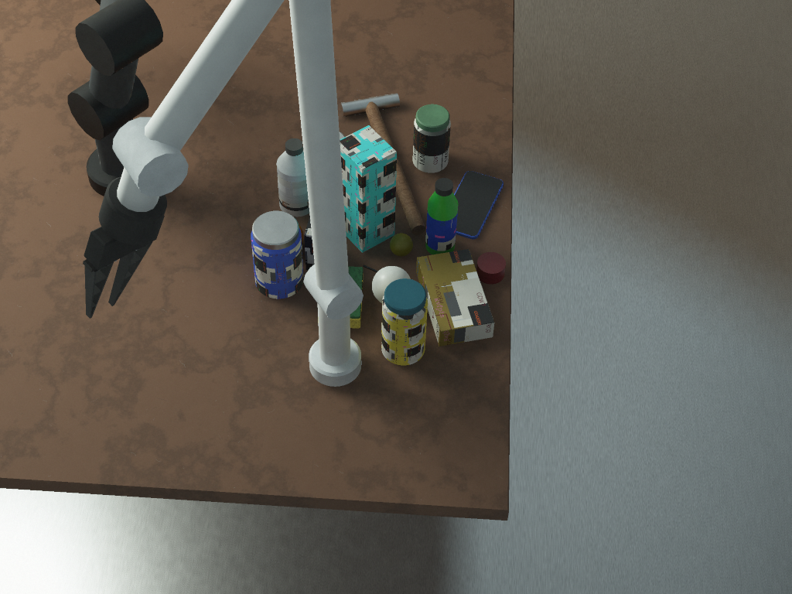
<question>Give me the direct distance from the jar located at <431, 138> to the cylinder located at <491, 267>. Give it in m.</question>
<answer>approx 0.27 m</answer>
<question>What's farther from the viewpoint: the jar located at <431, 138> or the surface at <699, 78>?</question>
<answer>That would be the surface at <699, 78>.</answer>
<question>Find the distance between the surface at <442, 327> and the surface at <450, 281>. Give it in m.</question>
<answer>Around 0.10 m.</answer>
